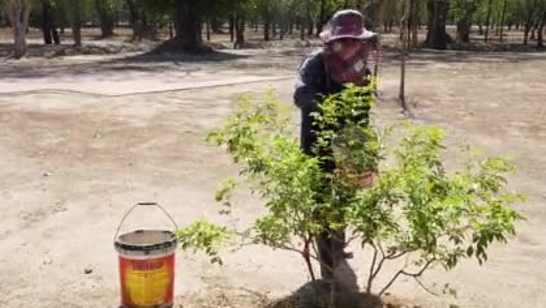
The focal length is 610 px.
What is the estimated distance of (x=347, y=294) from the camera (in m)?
3.28

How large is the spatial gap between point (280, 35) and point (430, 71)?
3454 cm

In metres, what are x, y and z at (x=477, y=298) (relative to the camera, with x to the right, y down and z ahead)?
(1.21, 0.85, 3.54)

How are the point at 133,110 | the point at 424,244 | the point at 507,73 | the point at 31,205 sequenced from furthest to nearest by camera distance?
the point at 507,73
the point at 133,110
the point at 31,205
the point at 424,244

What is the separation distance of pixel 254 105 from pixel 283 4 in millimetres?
46393

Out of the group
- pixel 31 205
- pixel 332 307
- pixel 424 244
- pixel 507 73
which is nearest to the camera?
pixel 424 244

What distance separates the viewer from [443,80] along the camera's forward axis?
15.8m

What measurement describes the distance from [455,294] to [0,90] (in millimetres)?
11229

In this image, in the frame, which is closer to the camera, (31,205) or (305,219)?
(305,219)

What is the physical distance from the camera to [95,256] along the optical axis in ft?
13.7

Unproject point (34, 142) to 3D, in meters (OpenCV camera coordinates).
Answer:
(-2.95, -0.14, 7.67)

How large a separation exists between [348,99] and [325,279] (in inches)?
47.6

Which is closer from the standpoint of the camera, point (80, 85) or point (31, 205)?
point (31, 205)

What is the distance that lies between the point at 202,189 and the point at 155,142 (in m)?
2.23

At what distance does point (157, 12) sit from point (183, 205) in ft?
71.0

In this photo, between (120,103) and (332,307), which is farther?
(120,103)

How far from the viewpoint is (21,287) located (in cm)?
370

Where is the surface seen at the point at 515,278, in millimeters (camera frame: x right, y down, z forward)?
(1556, 799, 3823)

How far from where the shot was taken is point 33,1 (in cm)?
3889

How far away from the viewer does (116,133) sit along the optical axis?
829 cm

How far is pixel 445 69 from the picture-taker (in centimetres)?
1930

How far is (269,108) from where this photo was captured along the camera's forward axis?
3.12 m

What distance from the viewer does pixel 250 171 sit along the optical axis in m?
2.88
